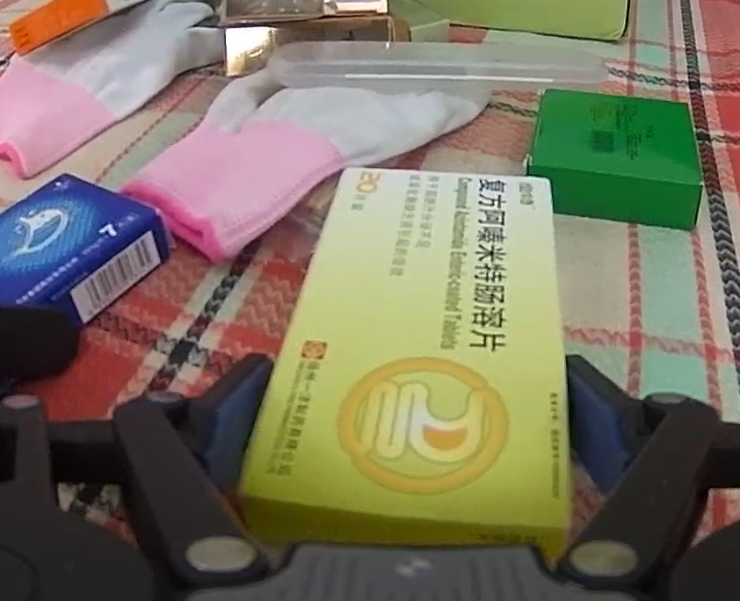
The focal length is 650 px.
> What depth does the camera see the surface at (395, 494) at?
The camera is separated from the surface at (395, 494) by 11.0 cm.
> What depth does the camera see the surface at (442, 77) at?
The camera is separated from the surface at (442, 77) by 24.4 cm.
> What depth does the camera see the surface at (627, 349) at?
The camera is separated from the surface at (627, 349) by 17.1 cm.
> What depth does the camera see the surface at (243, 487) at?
The camera is separated from the surface at (243, 487) by 11.3 cm.
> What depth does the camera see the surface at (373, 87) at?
The camera is separated from the surface at (373, 87) by 24.1 cm.
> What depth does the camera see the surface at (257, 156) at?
The camera is separated from the surface at (257, 156) by 21.2 cm.
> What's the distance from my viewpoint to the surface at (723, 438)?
Along the camera's viewing axis, the surface at (723, 438) is 8.3 cm out.
